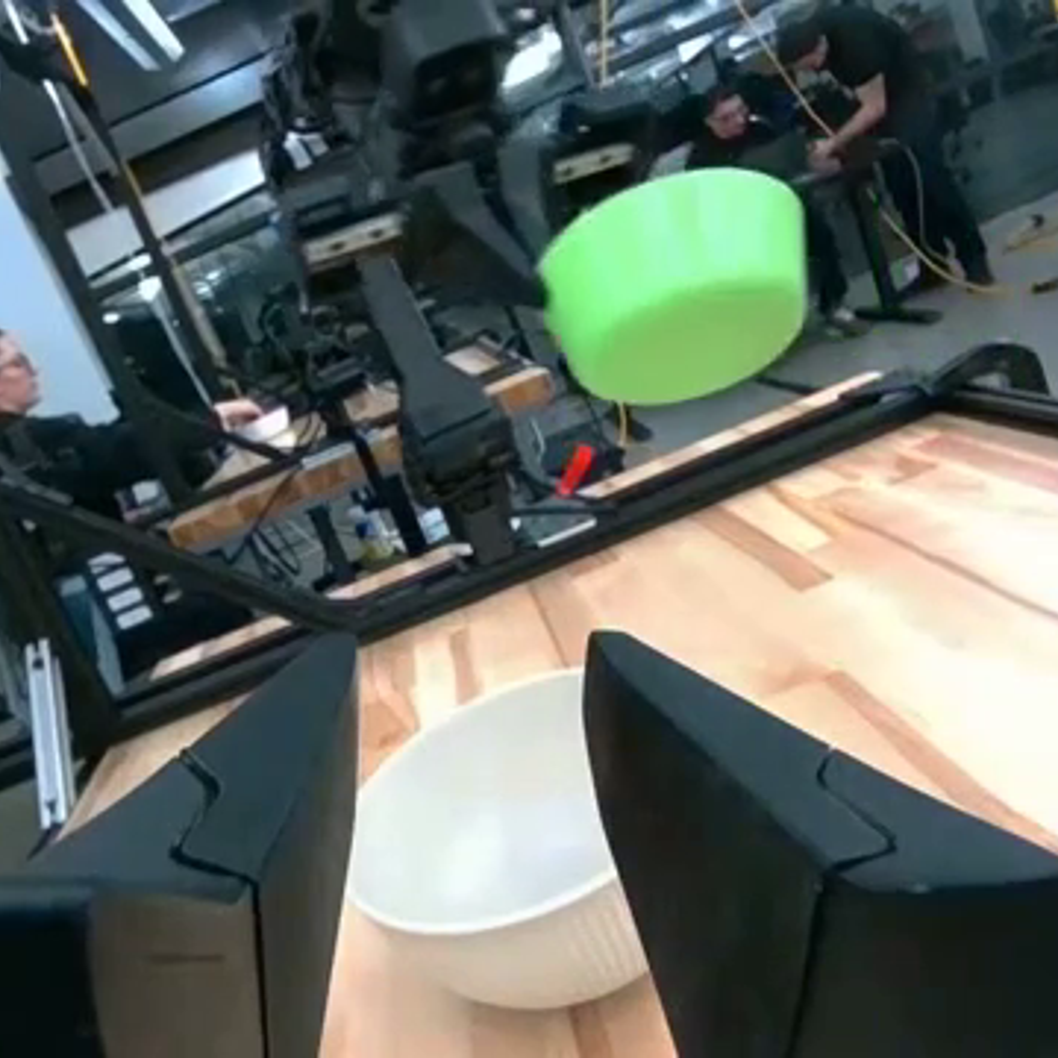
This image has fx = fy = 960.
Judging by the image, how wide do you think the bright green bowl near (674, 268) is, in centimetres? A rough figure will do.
Approximately 10cm
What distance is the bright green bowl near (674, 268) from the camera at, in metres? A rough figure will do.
Approximately 0.35m
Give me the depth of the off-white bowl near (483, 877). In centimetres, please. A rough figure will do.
Approximately 40cm
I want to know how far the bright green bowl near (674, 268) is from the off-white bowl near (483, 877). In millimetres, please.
Approximately 254mm
